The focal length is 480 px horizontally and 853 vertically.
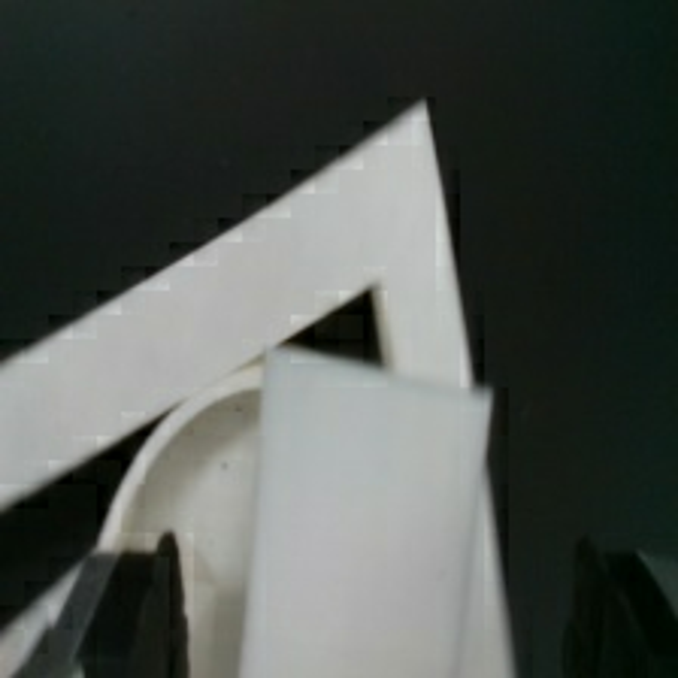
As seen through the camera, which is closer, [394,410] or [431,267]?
[394,410]

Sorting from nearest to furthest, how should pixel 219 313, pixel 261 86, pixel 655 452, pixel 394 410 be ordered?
1. pixel 394 410
2. pixel 219 313
3. pixel 261 86
4. pixel 655 452

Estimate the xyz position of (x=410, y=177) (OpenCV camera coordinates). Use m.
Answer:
(0.018, -0.024, 0.128)

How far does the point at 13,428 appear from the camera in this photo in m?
0.126

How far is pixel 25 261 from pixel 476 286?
0.472 ft

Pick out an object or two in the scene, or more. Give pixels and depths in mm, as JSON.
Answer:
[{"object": "leg", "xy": [370, 516], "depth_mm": 72}]

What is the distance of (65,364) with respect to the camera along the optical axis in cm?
12.6

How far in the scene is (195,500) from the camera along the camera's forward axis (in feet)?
0.512

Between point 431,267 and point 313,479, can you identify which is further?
point 431,267

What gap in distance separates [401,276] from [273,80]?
55 millimetres

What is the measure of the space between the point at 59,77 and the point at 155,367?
0.063 meters

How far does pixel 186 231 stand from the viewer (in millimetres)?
152

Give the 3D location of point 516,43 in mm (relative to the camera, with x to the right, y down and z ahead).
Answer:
(55, -52, 154)

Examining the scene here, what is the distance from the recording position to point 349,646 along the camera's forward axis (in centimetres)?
7.4

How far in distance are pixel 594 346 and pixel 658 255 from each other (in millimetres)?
28

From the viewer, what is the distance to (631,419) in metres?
0.170

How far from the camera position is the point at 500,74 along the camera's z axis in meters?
0.155

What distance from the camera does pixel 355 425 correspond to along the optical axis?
71 millimetres
